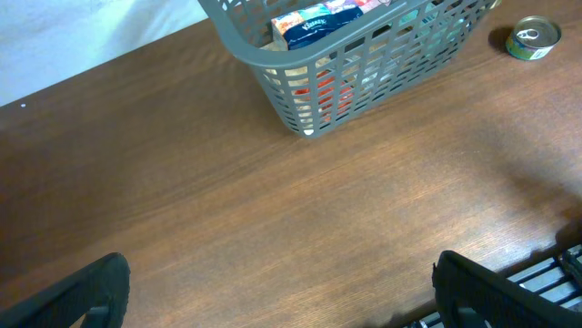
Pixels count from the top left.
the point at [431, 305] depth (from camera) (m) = 0.43
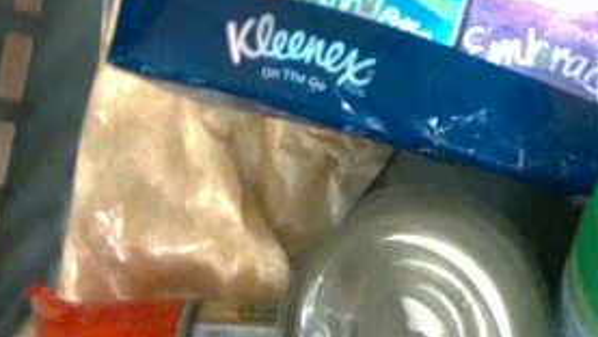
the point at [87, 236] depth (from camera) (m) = 0.28
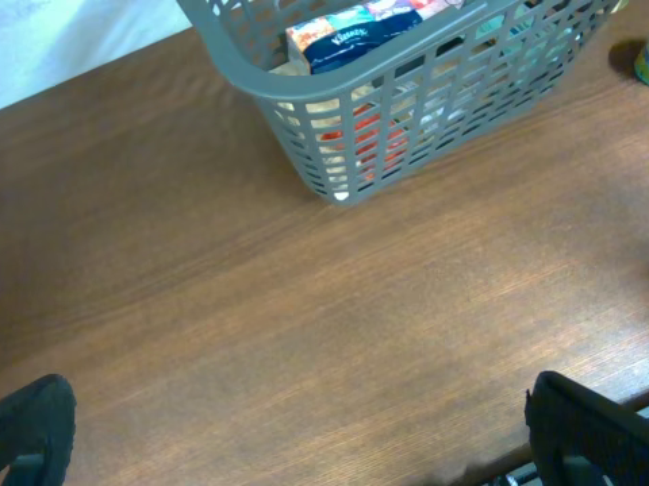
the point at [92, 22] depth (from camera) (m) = 0.63
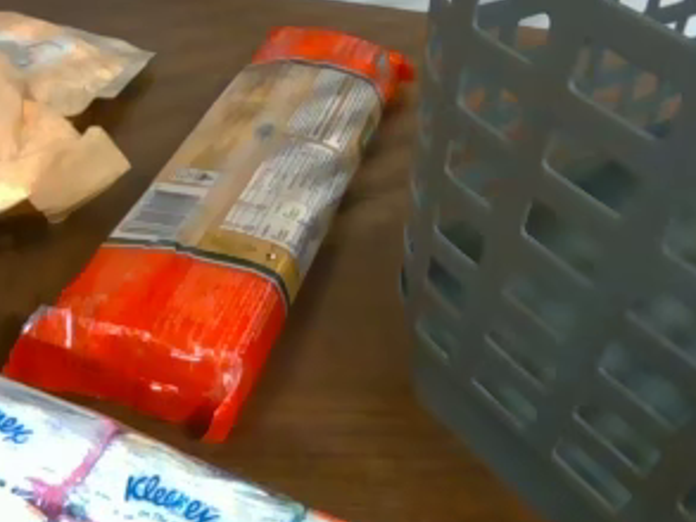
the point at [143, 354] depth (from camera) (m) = 0.28
